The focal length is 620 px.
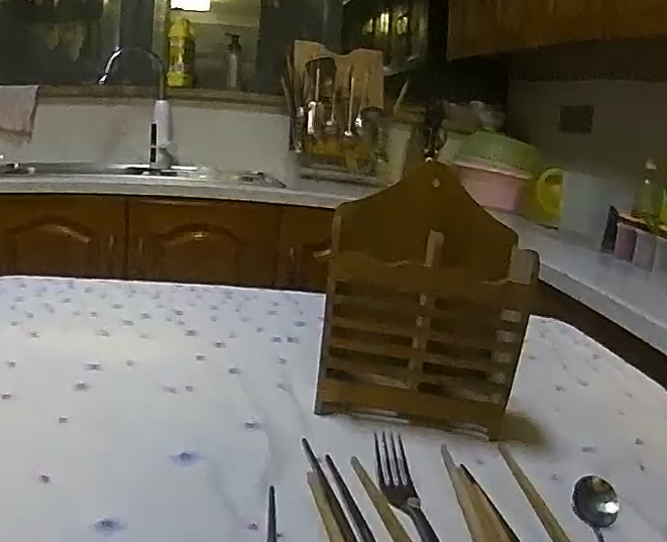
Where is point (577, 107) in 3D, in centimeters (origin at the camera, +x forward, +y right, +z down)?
(178.1, 76.7, -52.1)

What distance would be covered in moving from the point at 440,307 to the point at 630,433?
22.1 cm

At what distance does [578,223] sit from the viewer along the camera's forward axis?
4.282ft

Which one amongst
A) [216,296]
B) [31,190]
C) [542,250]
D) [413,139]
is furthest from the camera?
[413,139]

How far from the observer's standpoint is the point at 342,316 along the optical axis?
422 millimetres

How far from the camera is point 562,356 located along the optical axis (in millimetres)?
659

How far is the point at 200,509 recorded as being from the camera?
0.293 meters

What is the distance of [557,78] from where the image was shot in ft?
6.106

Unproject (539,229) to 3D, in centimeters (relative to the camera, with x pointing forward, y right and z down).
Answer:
(147.7, 50.8, -11.7)

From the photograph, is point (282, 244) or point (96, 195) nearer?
point (96, 195)

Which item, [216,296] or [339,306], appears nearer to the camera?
[339,306]

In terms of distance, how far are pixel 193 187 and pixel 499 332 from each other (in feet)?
3.503

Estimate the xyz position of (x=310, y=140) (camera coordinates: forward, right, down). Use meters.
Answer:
(1.759, -0.054, -0.371)

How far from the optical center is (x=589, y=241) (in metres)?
1.306

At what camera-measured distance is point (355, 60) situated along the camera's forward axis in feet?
5.803

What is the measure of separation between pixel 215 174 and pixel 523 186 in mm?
884

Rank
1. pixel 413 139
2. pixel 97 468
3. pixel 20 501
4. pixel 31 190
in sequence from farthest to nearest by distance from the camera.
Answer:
pixel 413 139 → pixel 31 190 → pixel 97 468 → pixel 20 501

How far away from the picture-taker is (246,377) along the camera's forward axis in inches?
18.36

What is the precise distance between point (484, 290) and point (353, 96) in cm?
144.1

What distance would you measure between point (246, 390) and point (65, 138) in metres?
1.602

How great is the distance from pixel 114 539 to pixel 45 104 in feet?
5.894

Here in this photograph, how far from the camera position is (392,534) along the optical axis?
30.1cm
